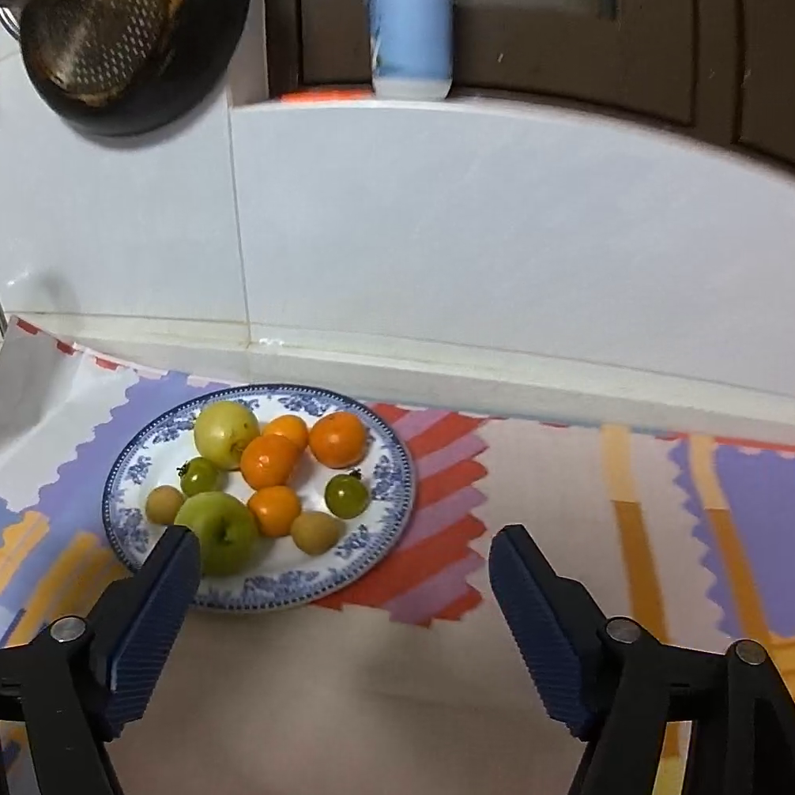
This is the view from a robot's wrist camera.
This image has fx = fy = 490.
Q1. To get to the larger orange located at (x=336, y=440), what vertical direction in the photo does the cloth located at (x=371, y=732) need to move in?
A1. Up

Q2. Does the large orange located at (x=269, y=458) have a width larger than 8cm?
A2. No

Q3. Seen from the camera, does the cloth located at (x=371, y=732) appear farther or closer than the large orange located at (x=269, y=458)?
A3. Closer

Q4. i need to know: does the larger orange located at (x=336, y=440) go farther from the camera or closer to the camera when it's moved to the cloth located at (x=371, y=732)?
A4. Closer

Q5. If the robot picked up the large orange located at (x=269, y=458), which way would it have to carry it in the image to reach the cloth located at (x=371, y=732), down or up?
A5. Down

